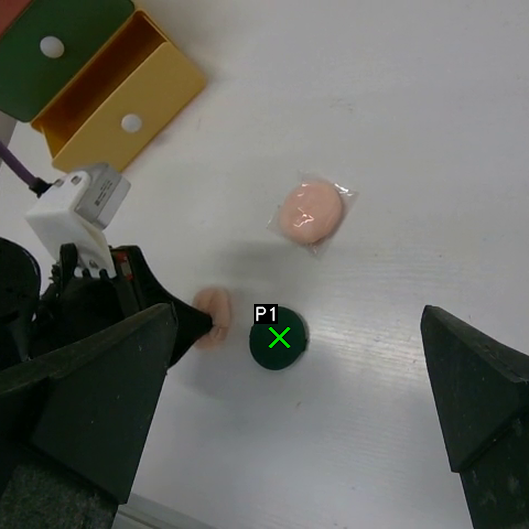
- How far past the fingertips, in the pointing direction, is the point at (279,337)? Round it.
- Something like 10 cm.
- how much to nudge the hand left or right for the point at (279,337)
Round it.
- Just about 2 cm left.
